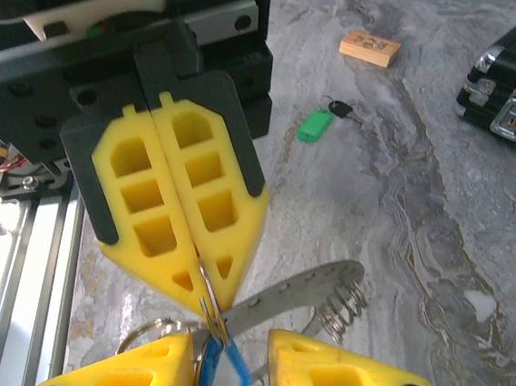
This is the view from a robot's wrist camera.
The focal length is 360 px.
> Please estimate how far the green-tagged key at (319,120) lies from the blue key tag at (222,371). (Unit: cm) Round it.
30 cm.
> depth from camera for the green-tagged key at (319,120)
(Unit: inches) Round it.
14 in.
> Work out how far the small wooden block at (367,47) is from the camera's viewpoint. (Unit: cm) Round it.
39 cm.
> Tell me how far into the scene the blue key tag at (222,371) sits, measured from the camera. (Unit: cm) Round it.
10 cm.
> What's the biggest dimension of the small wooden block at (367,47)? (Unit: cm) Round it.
6 cm.
